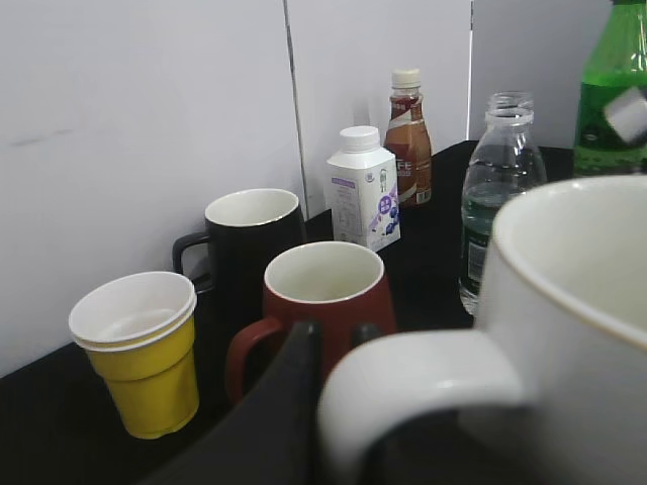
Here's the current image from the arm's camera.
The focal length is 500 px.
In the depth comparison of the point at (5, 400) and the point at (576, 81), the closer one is the point at (5, 400).
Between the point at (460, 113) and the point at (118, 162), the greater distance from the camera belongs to the point at (460, 113).
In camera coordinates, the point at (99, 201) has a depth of 420mm.
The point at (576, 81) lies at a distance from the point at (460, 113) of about 175mm.
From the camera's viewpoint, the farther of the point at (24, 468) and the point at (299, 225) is the point at (299, 225).
